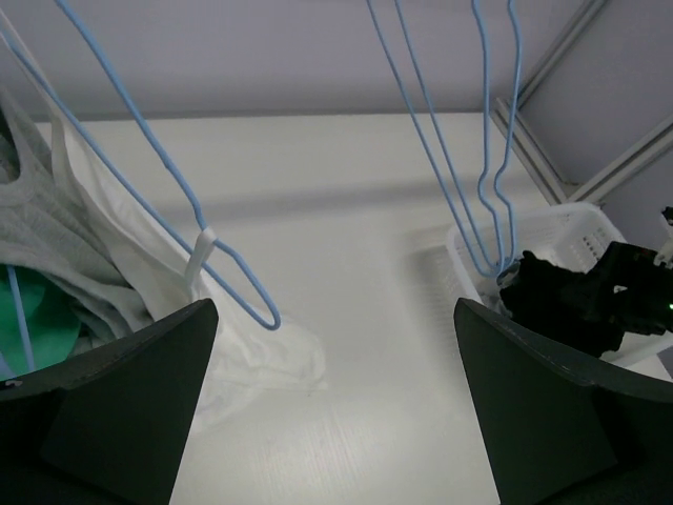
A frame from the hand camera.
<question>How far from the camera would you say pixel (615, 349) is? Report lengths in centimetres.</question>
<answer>around 58 centimeters</answer>
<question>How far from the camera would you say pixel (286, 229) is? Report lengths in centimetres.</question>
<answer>around 66 centimeters</answer>
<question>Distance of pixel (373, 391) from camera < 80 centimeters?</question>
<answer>yes</answer>
